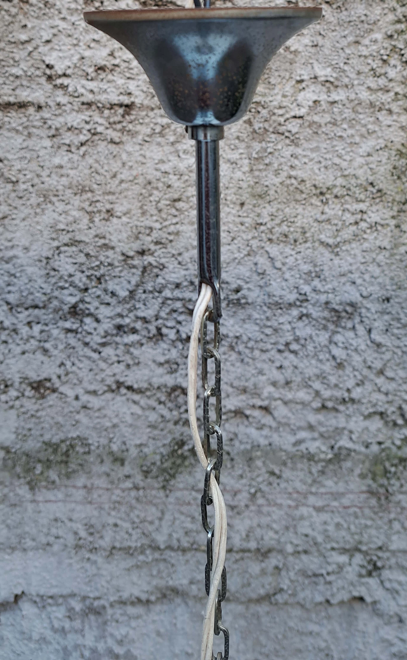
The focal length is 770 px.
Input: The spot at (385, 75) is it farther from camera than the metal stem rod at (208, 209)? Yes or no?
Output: Yes.
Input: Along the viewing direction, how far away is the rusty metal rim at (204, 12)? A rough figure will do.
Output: 32cm.
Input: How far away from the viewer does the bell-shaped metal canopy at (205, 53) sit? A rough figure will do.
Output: 34cm.
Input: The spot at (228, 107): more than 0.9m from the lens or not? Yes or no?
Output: No.
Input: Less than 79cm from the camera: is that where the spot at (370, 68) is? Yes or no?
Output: Yes.
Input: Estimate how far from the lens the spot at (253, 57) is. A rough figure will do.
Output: 35cm.
